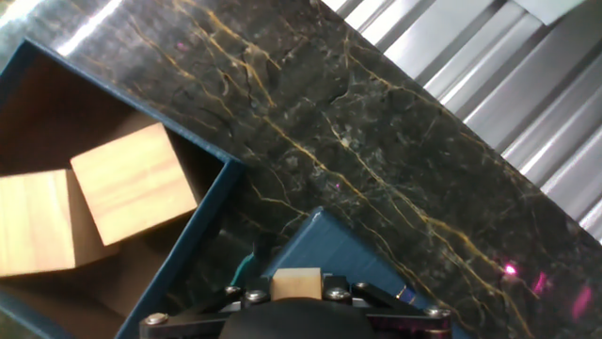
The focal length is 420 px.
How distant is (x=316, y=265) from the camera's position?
0.283 meters

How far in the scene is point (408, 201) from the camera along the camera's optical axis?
0.318 m

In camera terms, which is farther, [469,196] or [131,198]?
[469,196]

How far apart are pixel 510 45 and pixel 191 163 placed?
0.839 ft

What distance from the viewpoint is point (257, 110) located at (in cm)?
32.2

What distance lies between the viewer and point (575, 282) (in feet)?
1.035

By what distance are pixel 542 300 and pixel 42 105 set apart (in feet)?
1.264

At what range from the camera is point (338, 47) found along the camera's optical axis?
0.325m

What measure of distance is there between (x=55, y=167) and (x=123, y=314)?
11.9 centimetres

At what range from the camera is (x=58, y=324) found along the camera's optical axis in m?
0.258

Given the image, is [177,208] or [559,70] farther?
[559,70]

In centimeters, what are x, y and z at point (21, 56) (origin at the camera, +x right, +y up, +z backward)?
(-16.8, 6.5, -25.4)

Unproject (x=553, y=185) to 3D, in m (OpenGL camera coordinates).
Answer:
(0.188, -0.015, -0.321)

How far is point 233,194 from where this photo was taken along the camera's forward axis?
31.9 centimetres

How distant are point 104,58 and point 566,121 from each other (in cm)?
35.4

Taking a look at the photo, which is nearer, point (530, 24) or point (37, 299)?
point (37, 299)

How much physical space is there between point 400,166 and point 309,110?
0.263ft

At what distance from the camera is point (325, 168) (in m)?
0.319

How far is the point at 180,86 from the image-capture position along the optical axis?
0.323m

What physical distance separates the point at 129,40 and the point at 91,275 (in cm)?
17.7

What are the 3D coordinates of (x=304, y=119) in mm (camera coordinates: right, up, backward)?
(0, 35, -322)
